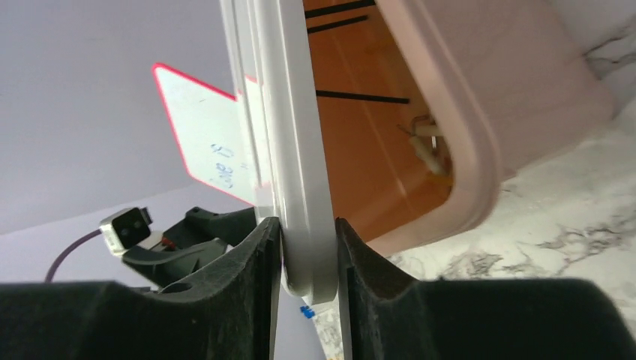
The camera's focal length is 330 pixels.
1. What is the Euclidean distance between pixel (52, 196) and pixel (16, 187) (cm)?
approx. 8.9 cm
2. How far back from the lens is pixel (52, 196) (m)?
approx. 0.863 m
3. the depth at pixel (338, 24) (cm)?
approx. 37.5 cm
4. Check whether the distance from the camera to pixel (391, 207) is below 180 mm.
no
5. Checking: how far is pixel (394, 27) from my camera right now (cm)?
approx. 13.1 cm
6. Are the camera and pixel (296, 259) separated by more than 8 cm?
yes
